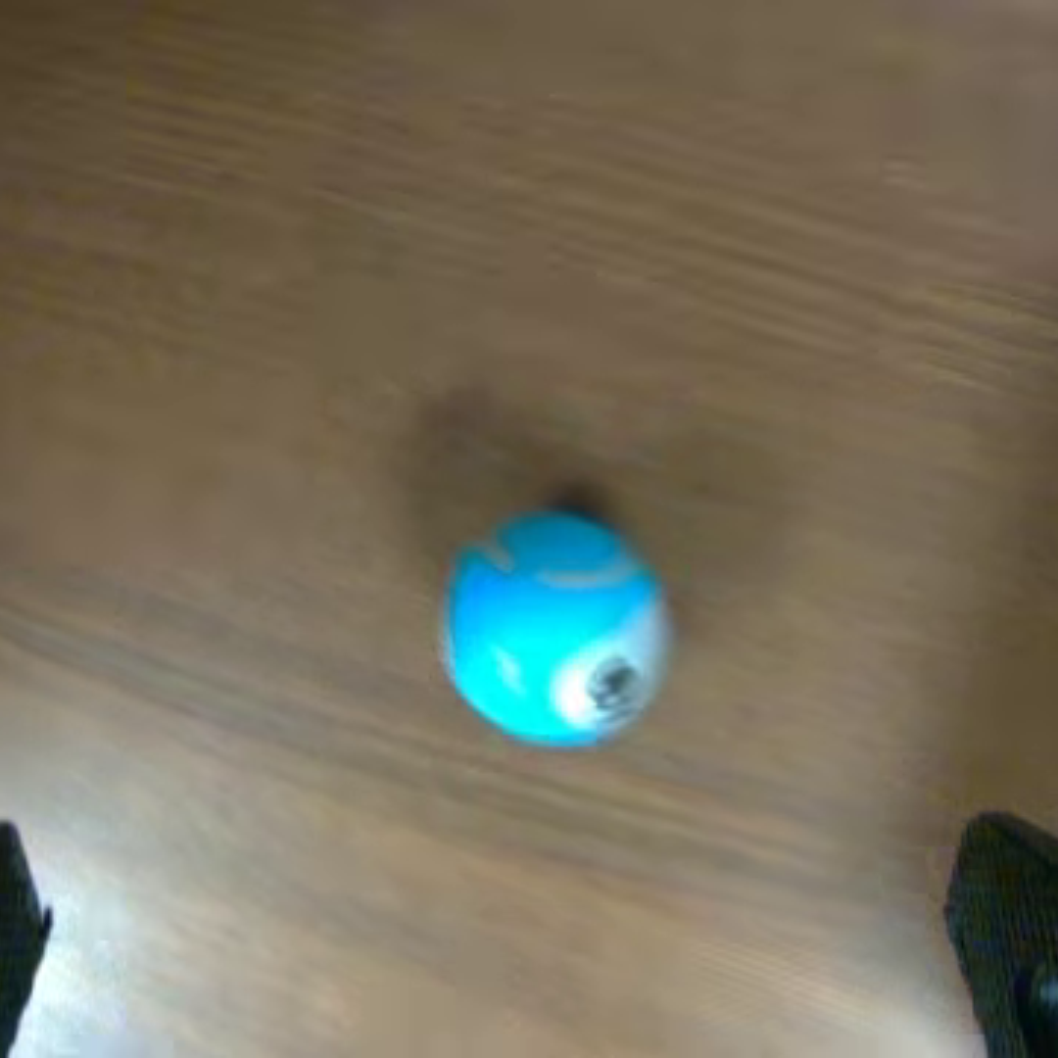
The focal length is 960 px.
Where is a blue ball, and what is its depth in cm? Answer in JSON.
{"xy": [556, 624], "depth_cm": 23.5}
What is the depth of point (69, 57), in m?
0.318
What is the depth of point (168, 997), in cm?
31.8
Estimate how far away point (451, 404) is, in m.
0.298
